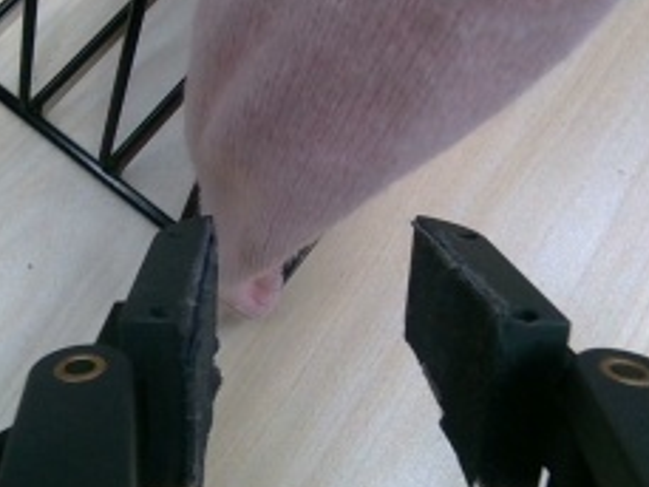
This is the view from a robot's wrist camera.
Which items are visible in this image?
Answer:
A pink fabric item, a black wire frame and the two dark jaws of a gripper are visible above a pale wood-grain surface.
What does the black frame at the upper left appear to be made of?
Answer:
Metal wire, apparently
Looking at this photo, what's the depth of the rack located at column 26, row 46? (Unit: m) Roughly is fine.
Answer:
0.16 m
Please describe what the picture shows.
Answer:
The picture shows a gripper's open jaws near the hanging corner of a soft pink cloth, with part of a black wire structure at the upper left and a light wood-grain surface beneath.
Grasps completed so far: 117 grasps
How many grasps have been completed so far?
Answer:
117 grasps
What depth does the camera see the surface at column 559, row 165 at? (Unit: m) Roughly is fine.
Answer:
0.21 m
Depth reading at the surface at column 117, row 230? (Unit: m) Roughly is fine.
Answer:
0.18 m
